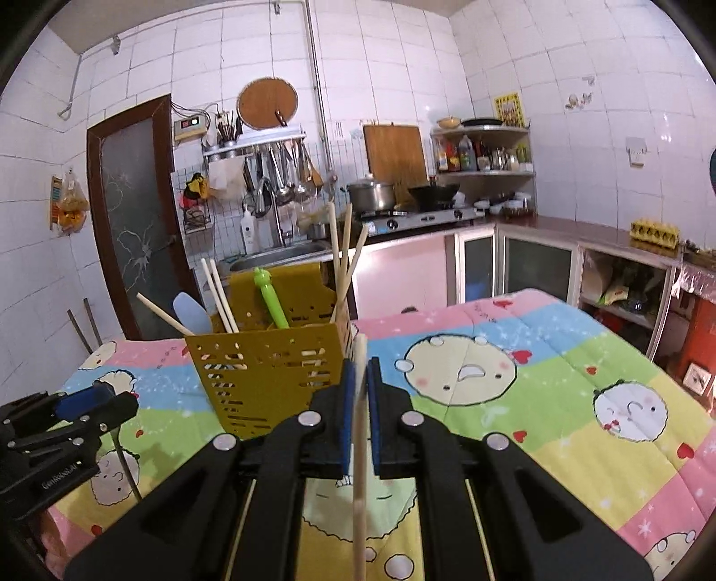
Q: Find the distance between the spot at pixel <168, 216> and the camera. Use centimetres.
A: 128.5 cm
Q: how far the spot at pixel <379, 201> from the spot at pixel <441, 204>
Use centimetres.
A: 39.2 cm
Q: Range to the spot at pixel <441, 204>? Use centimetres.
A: 145.8 cm
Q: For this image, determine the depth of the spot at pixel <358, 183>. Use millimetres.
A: 1313 mm
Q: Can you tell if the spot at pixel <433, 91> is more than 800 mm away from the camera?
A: yes
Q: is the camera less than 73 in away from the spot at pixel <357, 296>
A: yes
